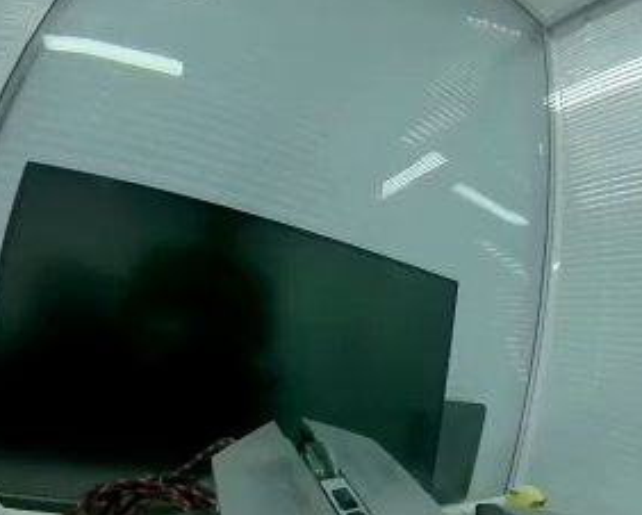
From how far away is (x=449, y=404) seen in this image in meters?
0.625

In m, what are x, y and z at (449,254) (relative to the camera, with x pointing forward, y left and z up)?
(0.747, -0.286, 0.015)

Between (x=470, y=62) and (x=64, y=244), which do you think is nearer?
(x=64, y=244)

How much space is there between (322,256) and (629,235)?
2.654 ft

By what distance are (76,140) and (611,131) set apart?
1.246m

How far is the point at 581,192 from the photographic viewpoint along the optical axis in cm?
86.2

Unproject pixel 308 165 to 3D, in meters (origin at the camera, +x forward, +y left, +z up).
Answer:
(0.640, 0.023, 0.168)

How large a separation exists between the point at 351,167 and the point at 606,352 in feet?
2.434

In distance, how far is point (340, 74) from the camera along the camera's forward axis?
0.705 m

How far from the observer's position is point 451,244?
75.4 cm

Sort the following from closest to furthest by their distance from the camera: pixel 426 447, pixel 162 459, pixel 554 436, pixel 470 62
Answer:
pixel 162 459
pixel 426 447
pixel 554 436
pixel 470 62

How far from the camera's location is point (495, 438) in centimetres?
73.3

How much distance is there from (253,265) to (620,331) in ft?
2.776

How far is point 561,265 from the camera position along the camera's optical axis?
0.861 m

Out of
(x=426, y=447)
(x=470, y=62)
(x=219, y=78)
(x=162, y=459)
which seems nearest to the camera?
(x=162, y=459)

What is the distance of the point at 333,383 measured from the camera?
42.1 centimetres

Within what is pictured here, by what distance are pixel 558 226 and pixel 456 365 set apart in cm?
55.8

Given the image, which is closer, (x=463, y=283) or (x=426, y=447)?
(x=426, y=447)

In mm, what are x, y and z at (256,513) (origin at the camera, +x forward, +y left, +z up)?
(81, 21, -73)

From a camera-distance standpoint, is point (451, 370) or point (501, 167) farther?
point (501, 167)

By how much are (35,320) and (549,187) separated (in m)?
1.218

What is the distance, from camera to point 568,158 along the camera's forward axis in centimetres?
93.2

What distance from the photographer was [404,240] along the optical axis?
70.0 centimetres
